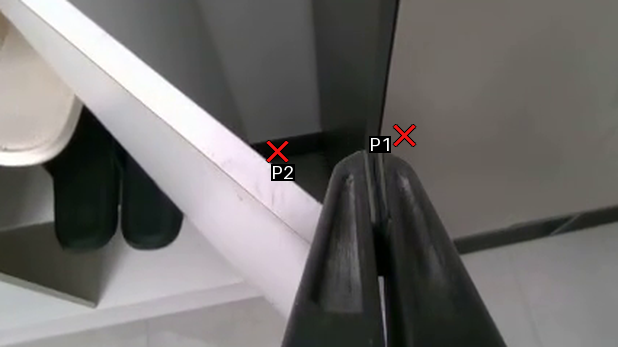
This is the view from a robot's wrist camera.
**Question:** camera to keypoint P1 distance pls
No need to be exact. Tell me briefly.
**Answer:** Approximately 45 cm.

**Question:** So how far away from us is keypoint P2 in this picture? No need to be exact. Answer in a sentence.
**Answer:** Keypoint P2 sits about 105 cm away.

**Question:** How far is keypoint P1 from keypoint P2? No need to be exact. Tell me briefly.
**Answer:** Around 62 cm, point to point.

